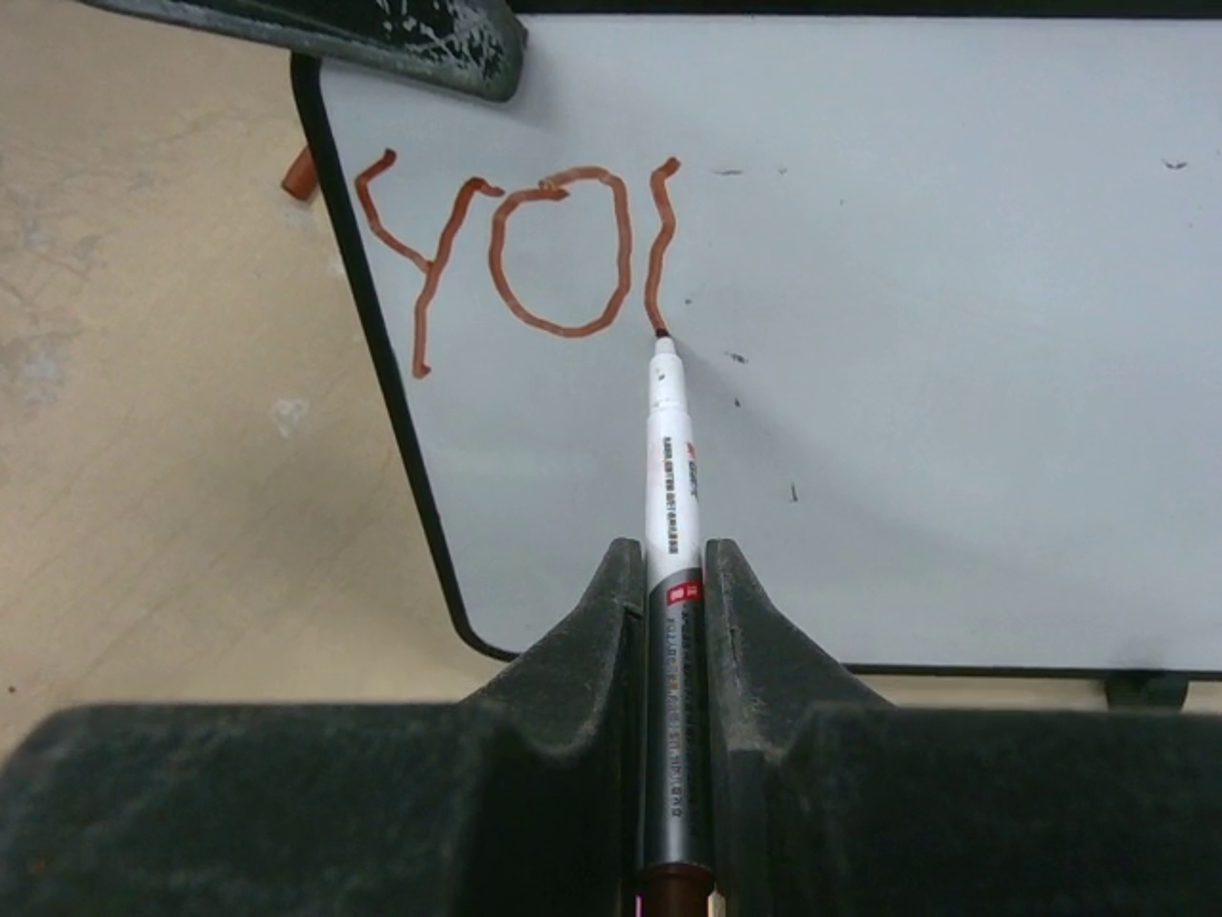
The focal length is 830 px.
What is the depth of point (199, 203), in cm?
35.9
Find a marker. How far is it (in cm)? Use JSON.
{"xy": [669, 639], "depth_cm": 10.1}
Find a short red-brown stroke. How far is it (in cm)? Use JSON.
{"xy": [550, 190], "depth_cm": 17.6}
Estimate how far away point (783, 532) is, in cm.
24.1
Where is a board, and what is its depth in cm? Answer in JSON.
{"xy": [1056, 266], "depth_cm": 18.4}
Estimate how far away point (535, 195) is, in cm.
17.7
